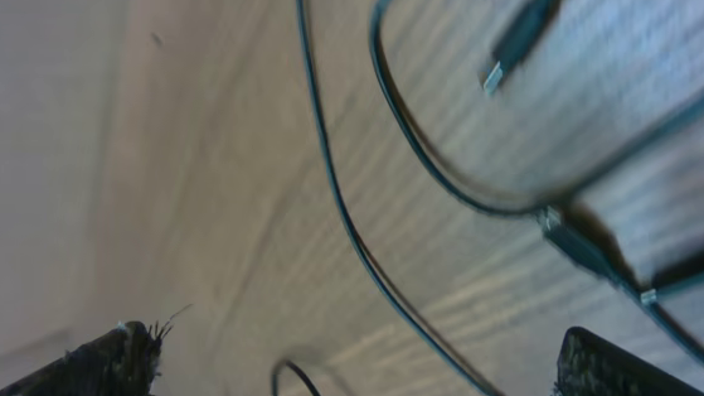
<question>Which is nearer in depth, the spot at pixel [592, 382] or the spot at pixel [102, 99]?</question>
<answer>the spot at pixel [592, 382]</answer>
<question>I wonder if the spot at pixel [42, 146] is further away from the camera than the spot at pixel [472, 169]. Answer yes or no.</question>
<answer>yes</answer>
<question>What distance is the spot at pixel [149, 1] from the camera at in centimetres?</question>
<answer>35.5 cm</answer>
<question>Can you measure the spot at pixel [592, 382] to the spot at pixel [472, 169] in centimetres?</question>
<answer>12.7 cm</answer>
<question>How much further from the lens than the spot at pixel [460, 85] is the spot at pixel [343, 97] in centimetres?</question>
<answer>4.9 cm</answer>
